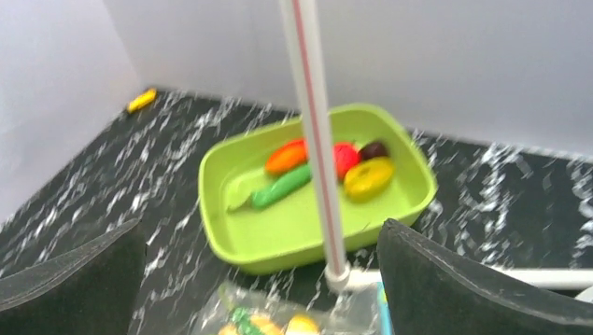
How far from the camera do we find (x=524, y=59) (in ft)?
2.144

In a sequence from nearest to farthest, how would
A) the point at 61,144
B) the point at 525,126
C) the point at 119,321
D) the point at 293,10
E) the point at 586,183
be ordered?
the point at 119,321 < the point at 293,10 < the point at 586,183 < the point at 525,126 < the point at 61,144

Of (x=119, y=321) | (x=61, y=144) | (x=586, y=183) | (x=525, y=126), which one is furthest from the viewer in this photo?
(x=61, y=144)

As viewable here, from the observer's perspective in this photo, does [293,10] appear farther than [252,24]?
No

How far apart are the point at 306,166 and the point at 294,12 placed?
0.466m

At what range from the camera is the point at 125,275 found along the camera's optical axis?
0.123 metres

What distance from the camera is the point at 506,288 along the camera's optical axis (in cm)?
8.7

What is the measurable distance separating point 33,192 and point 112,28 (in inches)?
17.31

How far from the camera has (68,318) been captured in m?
0.086

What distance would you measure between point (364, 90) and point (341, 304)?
423 millimetres

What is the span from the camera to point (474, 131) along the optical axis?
2.547 feet

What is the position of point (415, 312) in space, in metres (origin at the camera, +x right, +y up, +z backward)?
(0.033, -0.040, -0.114)

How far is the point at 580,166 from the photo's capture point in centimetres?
70.5

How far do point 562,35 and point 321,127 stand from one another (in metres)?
0.456

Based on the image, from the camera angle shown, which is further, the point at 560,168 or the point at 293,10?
the point at 560,168

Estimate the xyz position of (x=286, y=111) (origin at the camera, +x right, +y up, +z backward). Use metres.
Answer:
(-0.023, 0.127, -0.924)

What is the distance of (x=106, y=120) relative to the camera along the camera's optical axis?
3.278 ft

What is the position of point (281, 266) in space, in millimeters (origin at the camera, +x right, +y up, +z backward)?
(-23, -148, -605)

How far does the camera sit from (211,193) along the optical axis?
2.313 feet

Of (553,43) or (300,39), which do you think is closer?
(300,39)

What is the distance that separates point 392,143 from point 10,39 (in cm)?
77.4

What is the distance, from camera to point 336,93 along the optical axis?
0.847 m

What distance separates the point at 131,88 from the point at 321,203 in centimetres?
81.1
